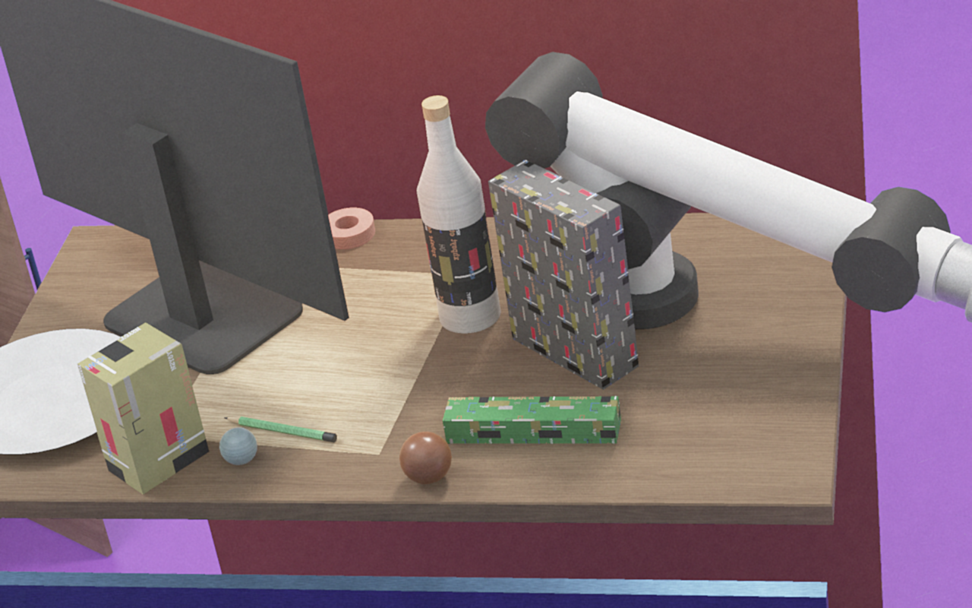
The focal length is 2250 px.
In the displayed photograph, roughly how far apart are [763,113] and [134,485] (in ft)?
3.295

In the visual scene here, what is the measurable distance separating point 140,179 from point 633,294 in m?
0.606

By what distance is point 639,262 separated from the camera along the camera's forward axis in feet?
8.634

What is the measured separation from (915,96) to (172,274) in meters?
2.443

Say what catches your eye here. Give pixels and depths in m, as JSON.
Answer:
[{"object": "pencil", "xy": [284, 429], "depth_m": 2.604}, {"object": "ball", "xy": [238, 446], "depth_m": 2.547}]

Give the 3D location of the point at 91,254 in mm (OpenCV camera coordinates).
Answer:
(-524, -65, 2987)

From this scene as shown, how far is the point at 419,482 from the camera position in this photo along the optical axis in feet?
8.145

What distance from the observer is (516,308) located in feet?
8.737

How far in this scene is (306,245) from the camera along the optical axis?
257.8 cm

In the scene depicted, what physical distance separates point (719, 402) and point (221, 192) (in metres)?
0.631

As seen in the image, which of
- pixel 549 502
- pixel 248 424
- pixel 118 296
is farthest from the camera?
pixel 118 296

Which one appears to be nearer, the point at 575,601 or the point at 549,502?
the point at 575,601

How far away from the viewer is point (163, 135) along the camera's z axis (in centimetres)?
265.0

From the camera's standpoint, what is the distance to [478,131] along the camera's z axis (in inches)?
121.95

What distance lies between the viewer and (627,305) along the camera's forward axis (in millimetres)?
2571

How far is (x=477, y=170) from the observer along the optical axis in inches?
123.46

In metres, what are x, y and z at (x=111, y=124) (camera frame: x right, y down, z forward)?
(-0.454, -0.218, 2.727)

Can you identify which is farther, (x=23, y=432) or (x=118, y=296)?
(x=118, y=296)
